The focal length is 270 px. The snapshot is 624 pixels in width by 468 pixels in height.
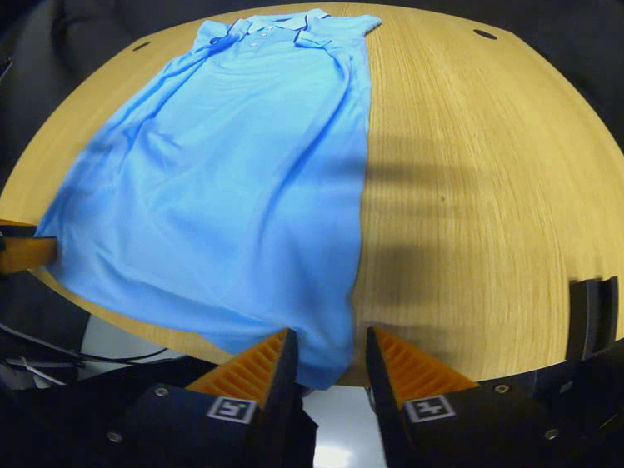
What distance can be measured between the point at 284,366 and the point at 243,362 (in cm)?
1.8

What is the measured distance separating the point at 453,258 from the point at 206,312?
0.498 ft

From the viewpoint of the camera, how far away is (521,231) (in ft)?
0.47

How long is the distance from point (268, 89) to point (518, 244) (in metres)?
0.26

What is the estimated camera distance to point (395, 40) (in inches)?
10.45

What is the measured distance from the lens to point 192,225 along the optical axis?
0.539ft

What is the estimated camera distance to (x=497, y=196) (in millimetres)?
156

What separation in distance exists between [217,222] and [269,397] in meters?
0.12

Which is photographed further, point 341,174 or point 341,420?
point 341,420

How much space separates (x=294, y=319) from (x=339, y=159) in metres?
0.12

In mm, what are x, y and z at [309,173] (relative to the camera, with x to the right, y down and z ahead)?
(-2, -46, 175)

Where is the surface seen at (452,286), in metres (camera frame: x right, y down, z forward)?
(0.082, 0.036, 0.138)

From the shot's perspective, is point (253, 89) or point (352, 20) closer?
point (253, 89)

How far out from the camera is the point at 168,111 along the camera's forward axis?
224mm

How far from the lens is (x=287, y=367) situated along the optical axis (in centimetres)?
10.6

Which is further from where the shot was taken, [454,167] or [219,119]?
[219,119]

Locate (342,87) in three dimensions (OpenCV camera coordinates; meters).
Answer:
(0.027, -0.152, 0.210)

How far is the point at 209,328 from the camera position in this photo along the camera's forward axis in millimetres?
140

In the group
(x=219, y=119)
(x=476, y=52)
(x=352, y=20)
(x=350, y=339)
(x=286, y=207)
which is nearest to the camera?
(x=350, y=339)

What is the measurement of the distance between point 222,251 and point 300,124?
126 mm

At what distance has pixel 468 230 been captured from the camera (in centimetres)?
15.0

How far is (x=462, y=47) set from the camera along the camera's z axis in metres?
0.26

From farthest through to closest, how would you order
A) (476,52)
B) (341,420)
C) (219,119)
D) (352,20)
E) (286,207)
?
(341,420), (352,20), (476,52), (219,119), (286,207)
